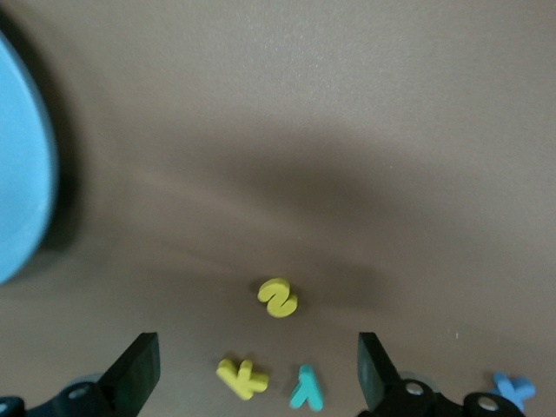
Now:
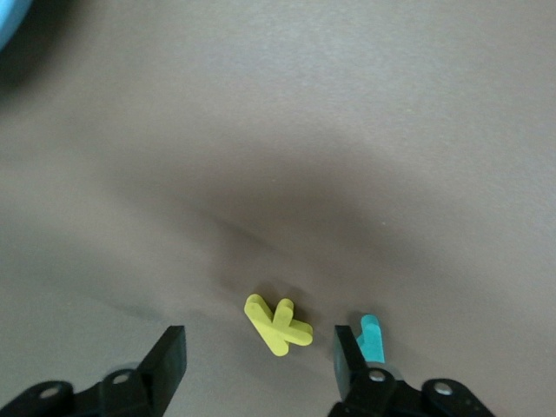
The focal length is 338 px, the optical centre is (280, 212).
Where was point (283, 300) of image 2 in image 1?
[244, 361]
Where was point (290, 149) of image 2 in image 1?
[226, 270]
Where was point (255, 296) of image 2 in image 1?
[224, 361]
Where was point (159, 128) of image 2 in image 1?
[140, 267]
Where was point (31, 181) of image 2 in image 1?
[65, 307]
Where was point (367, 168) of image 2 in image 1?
[278, 275]
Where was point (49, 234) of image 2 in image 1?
[82, 337]
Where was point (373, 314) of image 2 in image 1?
[305, 364]
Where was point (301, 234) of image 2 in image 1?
[245, 320]
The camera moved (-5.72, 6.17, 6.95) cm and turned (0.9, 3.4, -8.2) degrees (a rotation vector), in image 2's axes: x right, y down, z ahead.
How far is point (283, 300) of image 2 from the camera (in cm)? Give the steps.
Match in image 1: (244, 361)
Lens distortion: small
Corrected for the turn = (244, 361) rotated by (-0.9, -3.4, 8.2) degrees = (202, 361)
Disparity in x = 202 - 283 = -81 px
Pixels from centre = 202 - 280 = -78 px
Depth = (focal length * move right - pixels from centre * move ahead) / disparity = (338 * (-5.72) - (-78) * 6.95) / (-81) = (-1933.36 - (-542.1)) / (-81) = -1391.26 / (-81) = 17.2 cm
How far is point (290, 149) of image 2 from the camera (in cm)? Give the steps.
Match in image 1: (226, 270)
Lens distortion: small
Corrected for the turn = (226, 270) rotated by (-0.9, -3.4, 8.2) degrees = (197, 266)
Disparity in y = 266 - 149 = 117 px
Pixels from centre = 266 - 212 = 54 px
Depth = (focal length * move down - pixels from centre * move ahead) / disparity = (338 * 6.17 - 54 * 6.95) / 117 = (2085.46 - 375.3) / 117 = 1710.16 / 117 = 14.6 cm
